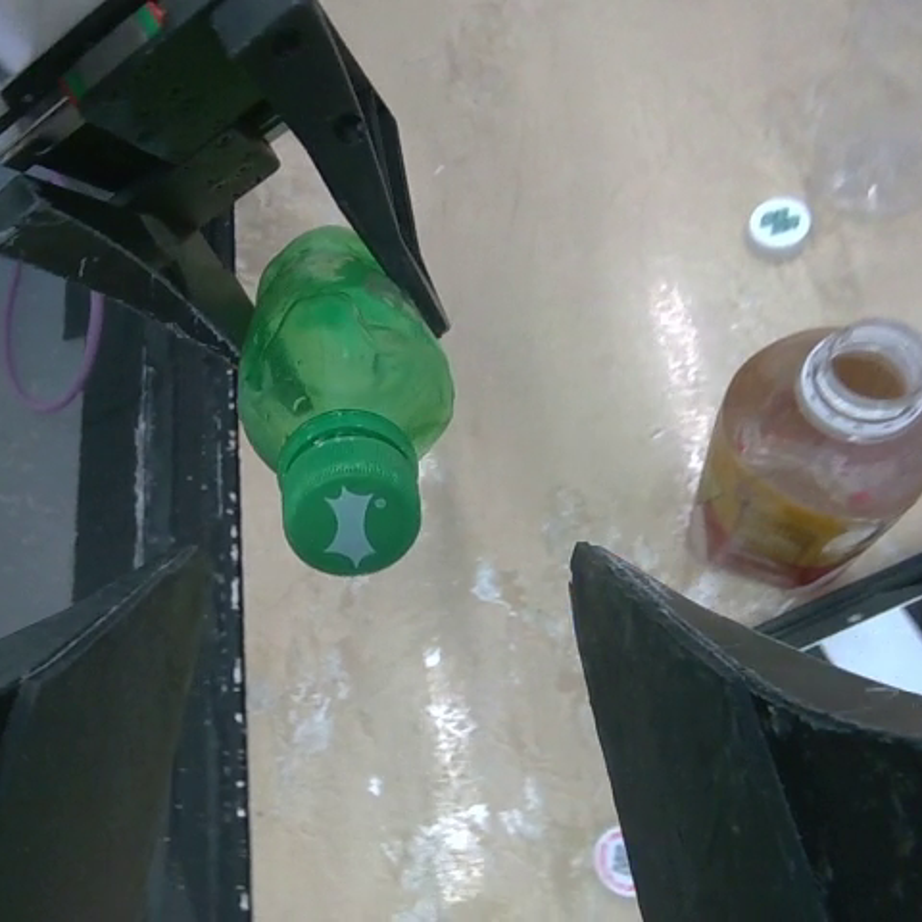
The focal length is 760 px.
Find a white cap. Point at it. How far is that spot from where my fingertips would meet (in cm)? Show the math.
Where the fingertips would meet: at (384, 563), depth ≈ 14.9 cm
White cap: at (780, 225), depth ≈ 38.2 cm
Forward = object depth - fingertip depth = 38.2 - 14.9 = 23.3 cm
Right of the fingertips ≈ 20.0 cm
Down from the fingertips ≈ -14.4 cm
Distance = √(forward² + right² + down²) = √(23.3² + 20.0² + (-14.4)²) = 33.9 cm
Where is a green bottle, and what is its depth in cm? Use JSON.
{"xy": [344, 369], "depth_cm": 18.1}
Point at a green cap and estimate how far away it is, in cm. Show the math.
Location: (348, 465)
Edges: (344, 411), (354, 574)
Span in the image = √((354 - 344)² + (574 - 411)²) = 163 px
Physical span ≈ 3.5 cm
Depth = focal length × physical span / span in the image = 760 × 3.5 / 163 = 16.3 cm
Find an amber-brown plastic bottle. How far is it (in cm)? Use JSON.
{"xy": [834, 417], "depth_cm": 20.1}
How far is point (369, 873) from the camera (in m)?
0.37
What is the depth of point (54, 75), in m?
0.18
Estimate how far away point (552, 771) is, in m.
0.36
